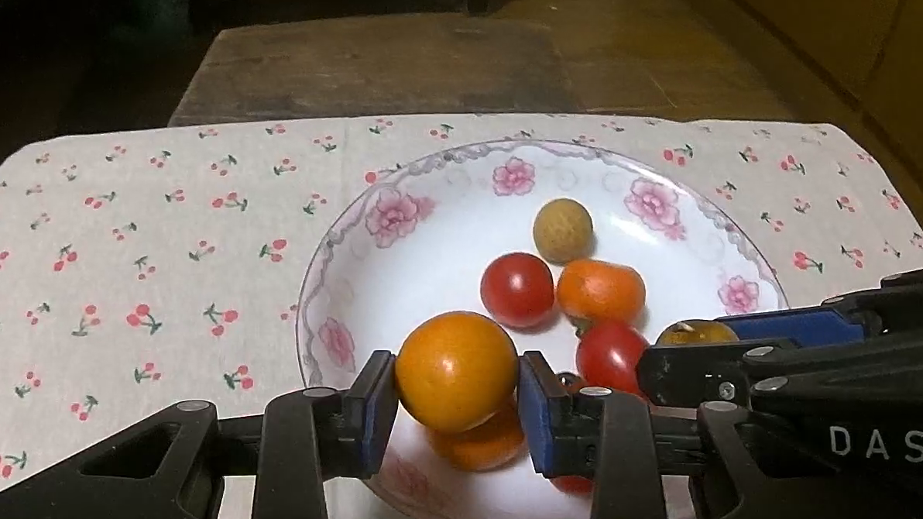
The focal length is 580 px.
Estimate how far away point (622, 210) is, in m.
0.26
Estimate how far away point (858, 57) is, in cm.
68.3
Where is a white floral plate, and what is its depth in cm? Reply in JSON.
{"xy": [410, 247], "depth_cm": 24.2}
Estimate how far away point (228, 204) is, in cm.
27.6
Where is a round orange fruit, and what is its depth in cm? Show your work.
Location: (458, 362)
Opposite edges: (408, 411), (502, 330)
Span in the image = √((502 − 408)² + (411 − 330)²) = 124 px
Actual span ≈ 3.2 cm
Distance from the camera = focal length × actual span / span in the image = 580 × 3.2 / 124 = 15.0 cm
